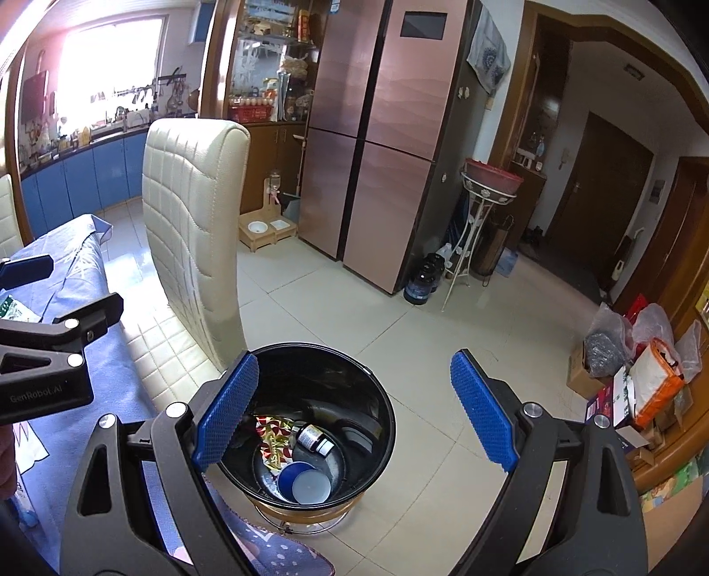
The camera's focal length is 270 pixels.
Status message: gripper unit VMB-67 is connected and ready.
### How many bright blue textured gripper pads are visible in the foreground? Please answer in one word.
Two

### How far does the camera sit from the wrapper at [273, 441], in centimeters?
40.1

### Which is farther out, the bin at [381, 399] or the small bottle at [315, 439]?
small bottle

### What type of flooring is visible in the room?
Pale, glossy tiles

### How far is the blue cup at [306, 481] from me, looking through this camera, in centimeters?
35.7

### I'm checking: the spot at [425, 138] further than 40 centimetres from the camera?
Yes

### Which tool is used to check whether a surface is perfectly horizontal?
A spirit level

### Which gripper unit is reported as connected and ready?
VMB-67

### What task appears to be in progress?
Discarding items into a bin

